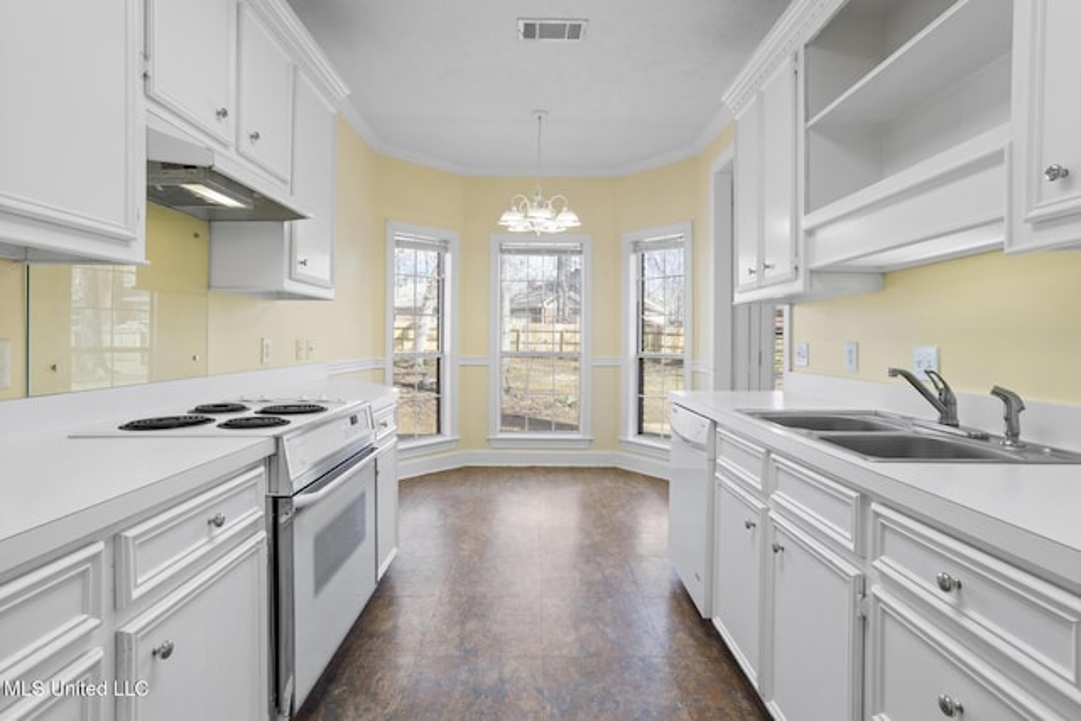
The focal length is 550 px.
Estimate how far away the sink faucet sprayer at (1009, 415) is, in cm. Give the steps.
Edge pixels: (999, 385), (1016, 446)
Real size ≈ 16.1 cm
Apparent size = √((1016 - 999)² + (446 - 385)²) = 63 px
Depth = focal length · real size / apparent size = 550 · 16.1 / 63 = 140.6 cm
